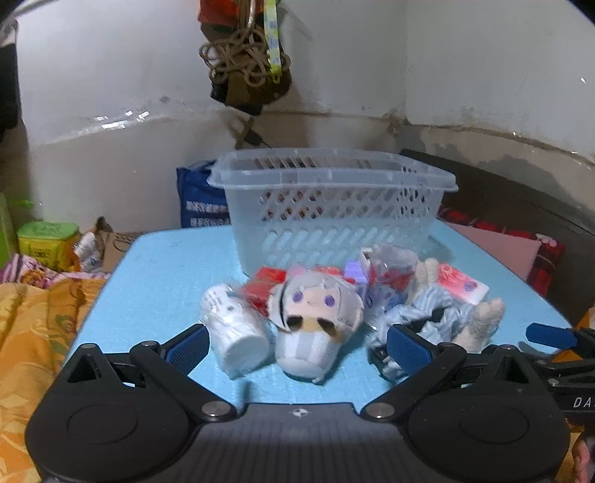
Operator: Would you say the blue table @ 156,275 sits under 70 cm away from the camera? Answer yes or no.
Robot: yes
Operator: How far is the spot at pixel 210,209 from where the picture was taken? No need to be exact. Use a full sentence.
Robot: The z-distance from the camera to the spot at pixel 210,209 is 96 cm.
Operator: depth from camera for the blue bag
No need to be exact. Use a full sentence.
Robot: Judging by eye, the blue bag is 94 cm from the camera.
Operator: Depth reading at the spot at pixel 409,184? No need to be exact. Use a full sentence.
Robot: In this image, the depth of the spot at pixel 409,184 is roughly 27 cm.
